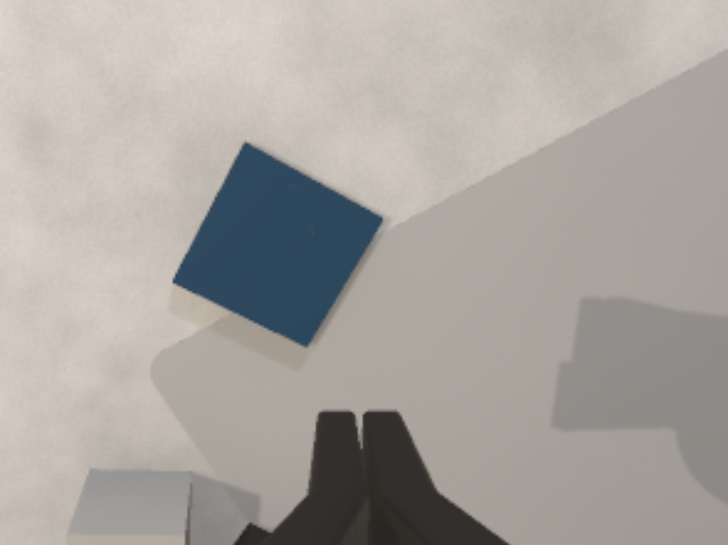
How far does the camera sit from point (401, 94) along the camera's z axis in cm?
21.8

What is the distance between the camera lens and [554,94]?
22.7 cm

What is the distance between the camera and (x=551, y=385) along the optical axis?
258mm

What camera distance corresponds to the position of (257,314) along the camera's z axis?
225mm

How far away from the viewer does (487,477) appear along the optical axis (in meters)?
0.27

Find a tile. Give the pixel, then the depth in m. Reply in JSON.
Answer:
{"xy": [277, 245], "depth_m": 0.220}

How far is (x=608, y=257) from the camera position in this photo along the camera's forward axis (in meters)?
0.25

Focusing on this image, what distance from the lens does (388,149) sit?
0.22 meters

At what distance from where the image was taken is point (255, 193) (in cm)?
21.4
